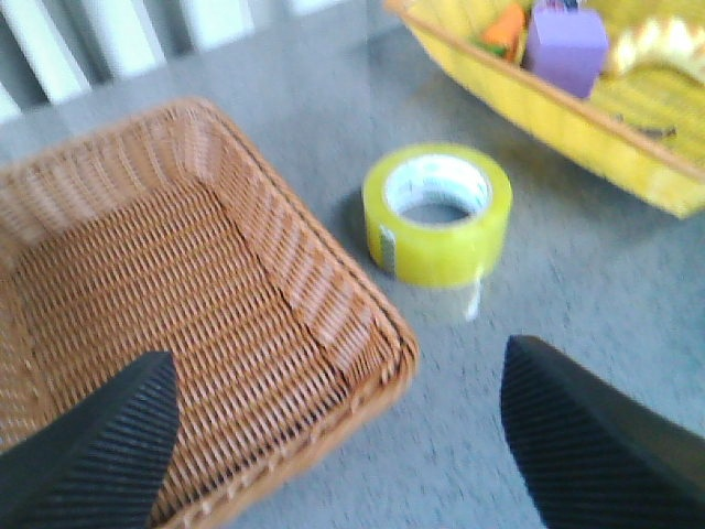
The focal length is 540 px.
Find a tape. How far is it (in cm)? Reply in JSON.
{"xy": [448, 254], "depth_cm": 37.9}
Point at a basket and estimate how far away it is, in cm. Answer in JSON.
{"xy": [152, 236], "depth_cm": 44.6}
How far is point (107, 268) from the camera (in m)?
0.43
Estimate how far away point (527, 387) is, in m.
0.10
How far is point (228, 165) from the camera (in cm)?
44.8
